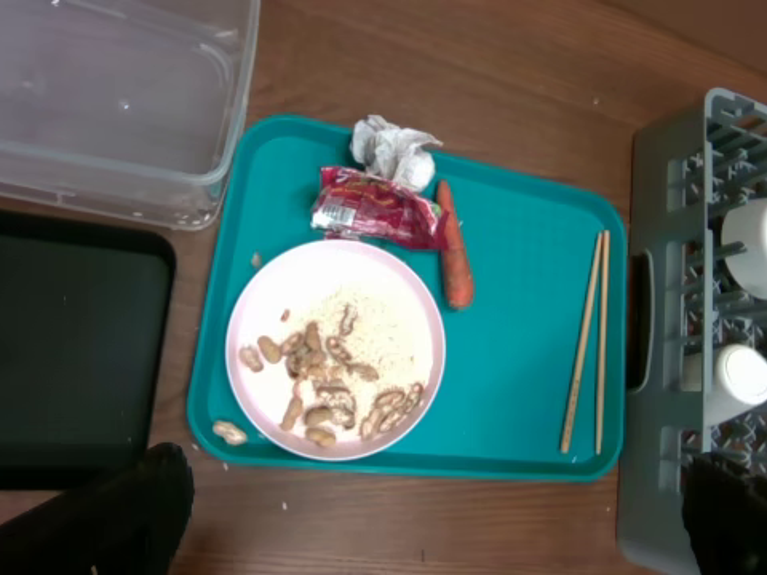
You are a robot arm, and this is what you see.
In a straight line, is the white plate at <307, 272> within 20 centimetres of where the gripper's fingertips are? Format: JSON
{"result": false}
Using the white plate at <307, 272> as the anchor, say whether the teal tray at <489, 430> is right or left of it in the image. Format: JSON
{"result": "right"}
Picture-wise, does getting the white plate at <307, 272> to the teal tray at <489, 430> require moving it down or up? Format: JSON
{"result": "down"}
